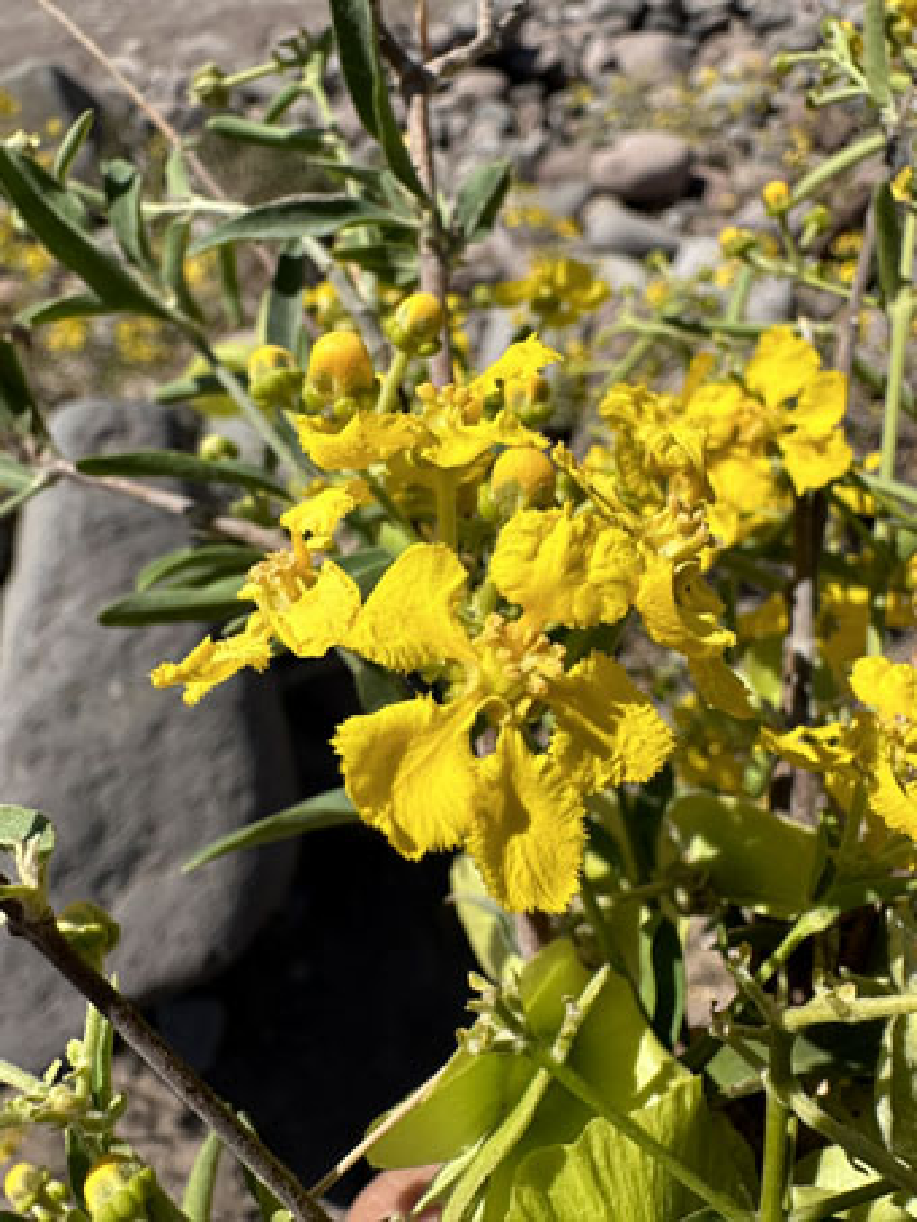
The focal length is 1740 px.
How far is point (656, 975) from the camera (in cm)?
16.9
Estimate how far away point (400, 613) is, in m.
0.140
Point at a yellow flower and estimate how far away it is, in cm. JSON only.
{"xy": [527, 745], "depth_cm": 14.6}
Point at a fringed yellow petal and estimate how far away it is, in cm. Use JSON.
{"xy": [527, 829], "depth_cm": 14.0}
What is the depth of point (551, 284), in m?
0.224
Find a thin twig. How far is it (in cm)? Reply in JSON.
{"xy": [173, 505], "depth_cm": 20.9}
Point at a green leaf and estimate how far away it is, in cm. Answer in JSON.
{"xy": [292, 219], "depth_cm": 19.1}
